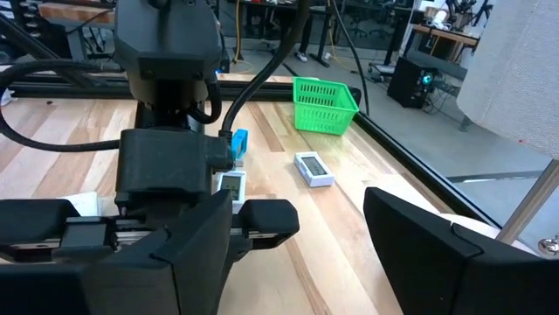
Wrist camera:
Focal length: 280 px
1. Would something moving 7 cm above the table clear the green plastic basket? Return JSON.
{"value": true}
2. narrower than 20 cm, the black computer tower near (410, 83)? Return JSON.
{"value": false}
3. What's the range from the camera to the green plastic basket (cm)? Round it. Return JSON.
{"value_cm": 49}
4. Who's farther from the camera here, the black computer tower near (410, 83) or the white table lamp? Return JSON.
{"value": "black computer tower"}
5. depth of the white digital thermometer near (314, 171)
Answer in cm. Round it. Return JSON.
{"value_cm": 38}
